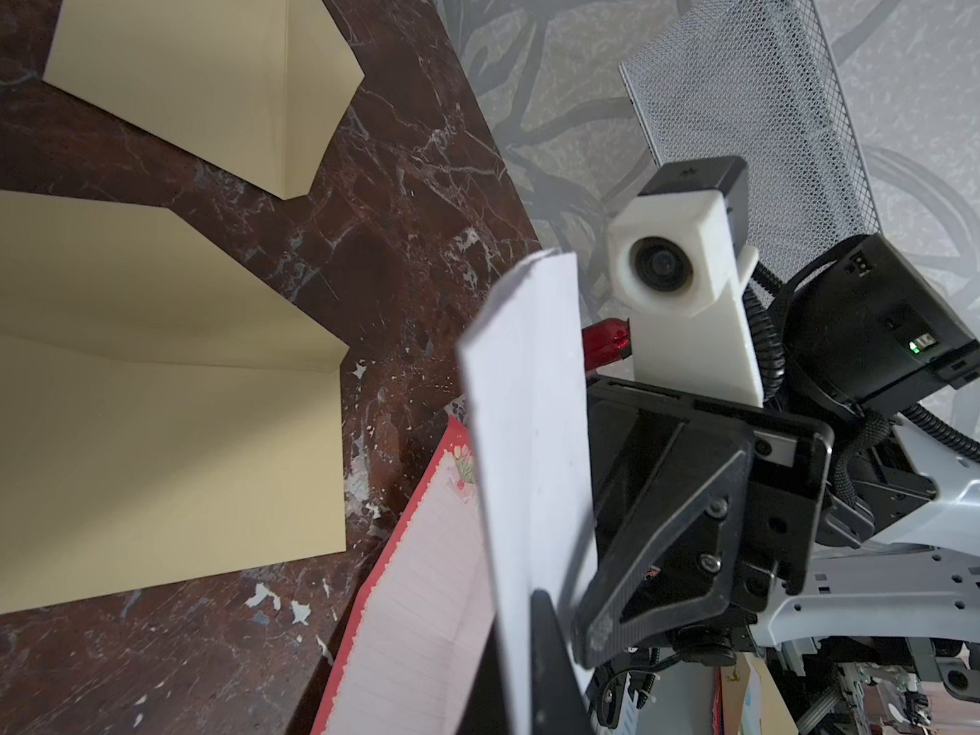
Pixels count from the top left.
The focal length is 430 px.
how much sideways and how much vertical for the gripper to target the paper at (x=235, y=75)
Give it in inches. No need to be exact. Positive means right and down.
(-8, -5)

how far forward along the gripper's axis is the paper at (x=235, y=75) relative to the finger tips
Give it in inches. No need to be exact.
11

